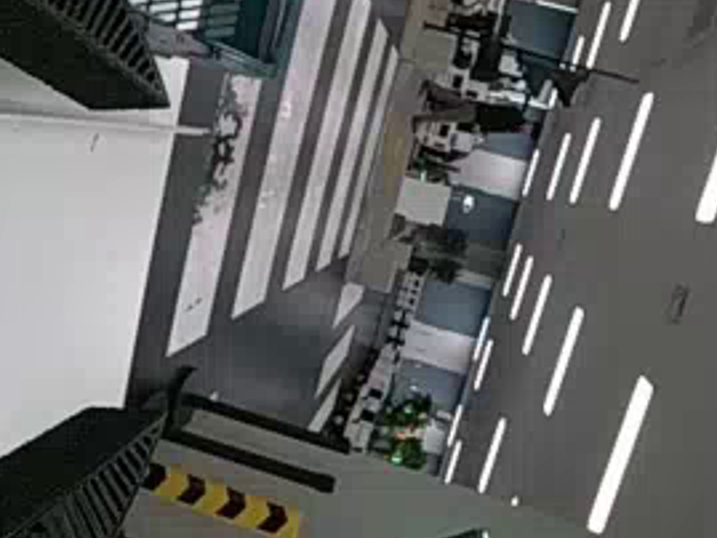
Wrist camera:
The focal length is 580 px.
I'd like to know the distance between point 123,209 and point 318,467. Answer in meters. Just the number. 2.669
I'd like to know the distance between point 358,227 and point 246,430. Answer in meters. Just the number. 3.818
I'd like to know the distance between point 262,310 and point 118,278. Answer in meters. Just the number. 3.337
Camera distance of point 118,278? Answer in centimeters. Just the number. 62.9
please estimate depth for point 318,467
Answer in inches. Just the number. 119.4
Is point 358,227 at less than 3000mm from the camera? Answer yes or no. no
